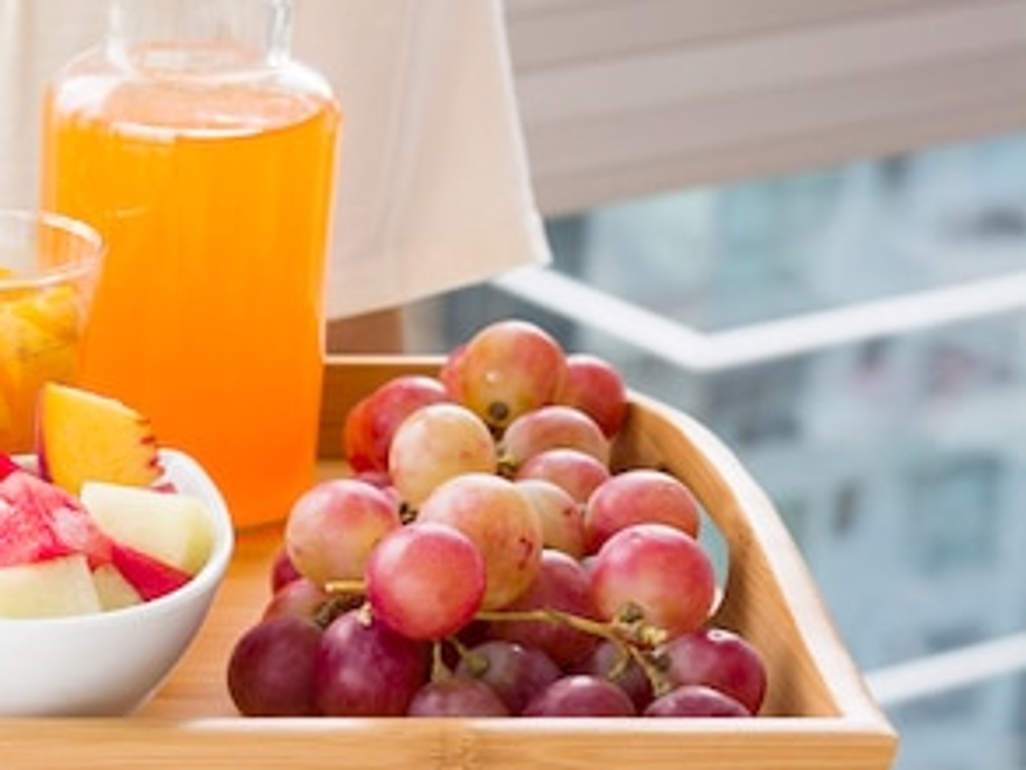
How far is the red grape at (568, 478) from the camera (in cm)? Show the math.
Opposite edges: (527, 458), (602, 485)
Real span: about 2.3 cm
Apparent span = sqrt((602 - 527)^2 + (485 - 458)^2) = 80 px
Focal length: about 5180 px
Distance = focal length * real span / apparent span = 5180 * 2.3 / 80 = 148.9 cm
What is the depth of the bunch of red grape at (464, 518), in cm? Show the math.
Opposite edges: (226, 666), (766, 666)
Real span: about 14.7 cm
Apparent span = 766 - 226 = 540 px
Distance = focal length * real span / apparent span = 5180 * 14.7 / 540 = 141.0 cm
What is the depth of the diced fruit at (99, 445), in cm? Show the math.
Opposite edges: (36, 440), (157, 440)
Real span: about 3.3 cm
Apparent span = 157 - 36 = 121 px
Distance = focal length * real span / apparent span = 5180 * 3.3 / 121 = 141.3 cm
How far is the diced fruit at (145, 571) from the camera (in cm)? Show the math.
Opposite edges: (110, 544), (190, 579)
Real span: about 2.3 cm
Apparent span = sqrt((190 - 110)^2 + (579 - 544)^2) = 87 px
Distance = focal length * real span / apparent span = 5180 * 2.3 / 87 = 136.9 cm
